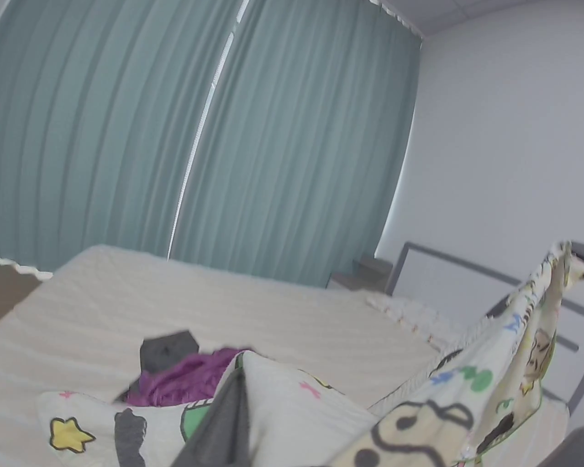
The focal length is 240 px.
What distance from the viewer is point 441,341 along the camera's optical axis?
99.1 centimetres

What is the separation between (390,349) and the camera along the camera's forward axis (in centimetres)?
87.1

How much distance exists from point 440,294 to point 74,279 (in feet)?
6.291

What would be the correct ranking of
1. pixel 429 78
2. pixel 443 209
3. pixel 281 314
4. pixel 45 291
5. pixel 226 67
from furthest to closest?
1. pixel 429 78
2. pixel 443 209
3. pixel 226 67
4. pixel 281 314
5. pixel 45 291

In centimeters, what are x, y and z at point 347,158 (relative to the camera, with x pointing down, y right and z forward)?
(-56.4, 42.3, 175.3)

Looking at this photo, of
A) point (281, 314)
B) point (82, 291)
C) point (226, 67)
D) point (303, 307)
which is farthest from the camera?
point (226, 67)

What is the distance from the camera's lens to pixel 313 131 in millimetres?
1563

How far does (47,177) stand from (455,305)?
2604mm

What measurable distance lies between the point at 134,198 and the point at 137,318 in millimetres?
923

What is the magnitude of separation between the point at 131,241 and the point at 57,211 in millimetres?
516

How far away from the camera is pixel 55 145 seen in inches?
35.80

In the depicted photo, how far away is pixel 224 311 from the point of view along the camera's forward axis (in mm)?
769

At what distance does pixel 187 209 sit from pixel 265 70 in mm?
1030

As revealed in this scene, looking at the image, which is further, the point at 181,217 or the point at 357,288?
the point at 357,288

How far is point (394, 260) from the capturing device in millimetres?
1874

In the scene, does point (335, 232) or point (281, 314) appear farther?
point (335, 232)

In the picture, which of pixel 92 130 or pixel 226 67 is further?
pixel 226 67

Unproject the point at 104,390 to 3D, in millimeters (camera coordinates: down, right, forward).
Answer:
(281, -322, 282)

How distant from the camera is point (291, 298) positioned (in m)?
1.119

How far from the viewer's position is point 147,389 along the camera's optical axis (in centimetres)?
26.0

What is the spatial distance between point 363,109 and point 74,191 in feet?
6.776

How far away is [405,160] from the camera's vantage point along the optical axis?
199.1 centimetres

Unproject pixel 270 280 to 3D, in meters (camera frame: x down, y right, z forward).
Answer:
(0.265, -0.114, 1.299)
